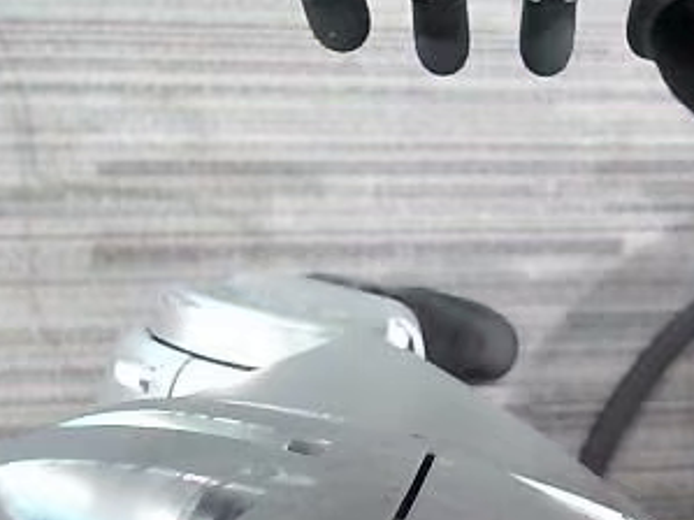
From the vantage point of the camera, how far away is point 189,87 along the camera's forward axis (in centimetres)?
60.6

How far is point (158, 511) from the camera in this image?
0.110 metres

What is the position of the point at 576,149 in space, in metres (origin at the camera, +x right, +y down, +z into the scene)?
(0.192, -0.094, 0.563)

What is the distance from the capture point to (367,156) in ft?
1.907

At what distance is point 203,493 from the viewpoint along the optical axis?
0.114 m

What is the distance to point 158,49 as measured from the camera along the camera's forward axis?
24.07 inches

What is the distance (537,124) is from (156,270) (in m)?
0.327

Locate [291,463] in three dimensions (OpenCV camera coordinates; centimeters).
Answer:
(-0.8, 3.3, 12.2)

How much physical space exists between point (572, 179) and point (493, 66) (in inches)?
4.66

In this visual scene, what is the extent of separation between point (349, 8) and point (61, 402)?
48.9 centimetres

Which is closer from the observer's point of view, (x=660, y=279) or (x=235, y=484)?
(x=235, y=484)

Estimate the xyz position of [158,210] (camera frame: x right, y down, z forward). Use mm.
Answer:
(-143, -41, 600)

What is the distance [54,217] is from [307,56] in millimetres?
232

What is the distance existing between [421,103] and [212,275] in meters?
0.217

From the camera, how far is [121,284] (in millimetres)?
600

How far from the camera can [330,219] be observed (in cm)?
58.1

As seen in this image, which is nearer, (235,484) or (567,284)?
(235,484)

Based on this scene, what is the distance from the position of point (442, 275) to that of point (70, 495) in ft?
1.517

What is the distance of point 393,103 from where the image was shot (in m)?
0.584

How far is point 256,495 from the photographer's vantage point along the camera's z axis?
0.113 meters

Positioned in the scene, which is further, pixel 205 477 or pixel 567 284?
pixel 567 284
